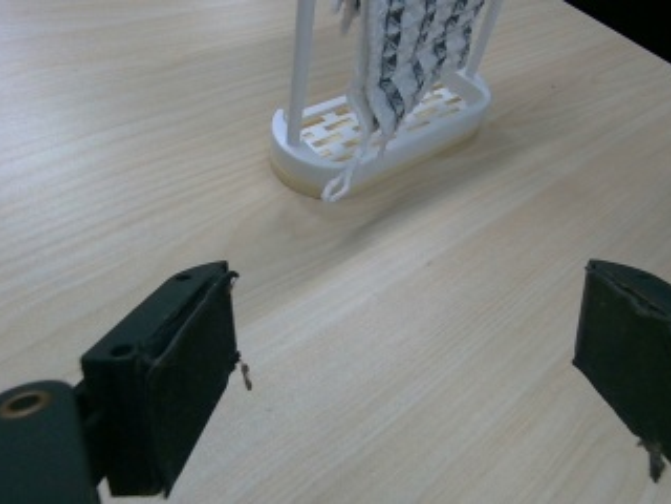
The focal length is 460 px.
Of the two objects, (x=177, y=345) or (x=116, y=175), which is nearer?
(x=177, y=345)

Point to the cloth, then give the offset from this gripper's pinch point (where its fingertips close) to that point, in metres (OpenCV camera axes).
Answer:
[414, 53], offset (0.021, -0.107, 0.113)

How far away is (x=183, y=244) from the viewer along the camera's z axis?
0.764 ft

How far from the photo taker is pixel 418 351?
0.213m

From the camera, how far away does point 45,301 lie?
0.674 feet

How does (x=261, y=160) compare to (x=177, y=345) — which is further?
(x=261, y=160)

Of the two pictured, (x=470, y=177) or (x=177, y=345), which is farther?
(x=470, y=177)

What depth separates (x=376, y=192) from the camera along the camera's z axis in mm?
274

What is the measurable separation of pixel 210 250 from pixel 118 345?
0.549ft

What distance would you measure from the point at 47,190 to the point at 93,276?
2.45 inches

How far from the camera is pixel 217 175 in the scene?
0.265 metres

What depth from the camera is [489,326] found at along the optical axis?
0.743 feet

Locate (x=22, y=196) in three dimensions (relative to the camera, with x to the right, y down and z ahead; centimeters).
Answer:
(-15.5, -2.8, 23.8)

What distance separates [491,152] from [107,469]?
0.303 meters

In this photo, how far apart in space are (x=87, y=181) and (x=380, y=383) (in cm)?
18.5

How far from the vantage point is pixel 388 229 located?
25.7 centimetres

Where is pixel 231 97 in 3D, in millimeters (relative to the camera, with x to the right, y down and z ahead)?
(-69, -103, 311)

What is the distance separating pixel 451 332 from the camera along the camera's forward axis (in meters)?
0.221
